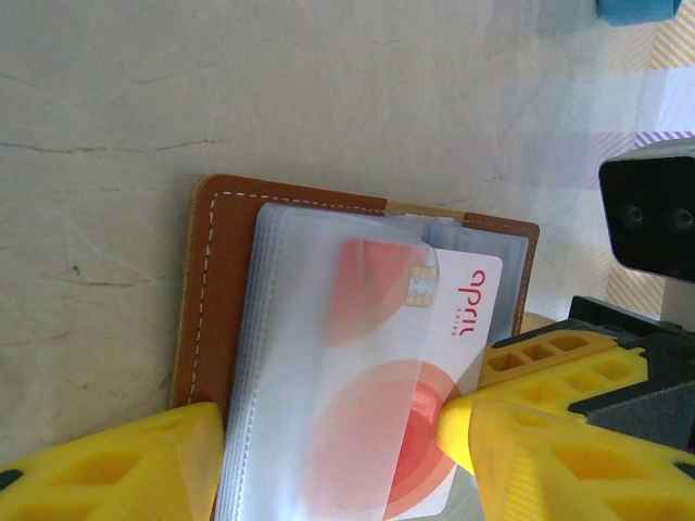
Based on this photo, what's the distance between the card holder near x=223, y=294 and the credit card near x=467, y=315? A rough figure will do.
7 centimeters

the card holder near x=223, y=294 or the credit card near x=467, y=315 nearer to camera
the card holder

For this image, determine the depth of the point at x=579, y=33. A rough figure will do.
28 centimeters

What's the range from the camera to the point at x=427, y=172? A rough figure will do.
16 centimeters

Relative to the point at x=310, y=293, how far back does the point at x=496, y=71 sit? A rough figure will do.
9 centimeters

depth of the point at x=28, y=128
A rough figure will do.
6 centimeters

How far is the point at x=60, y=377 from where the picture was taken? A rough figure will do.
7 centimeters

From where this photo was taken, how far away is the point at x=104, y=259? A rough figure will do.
7 centimeters

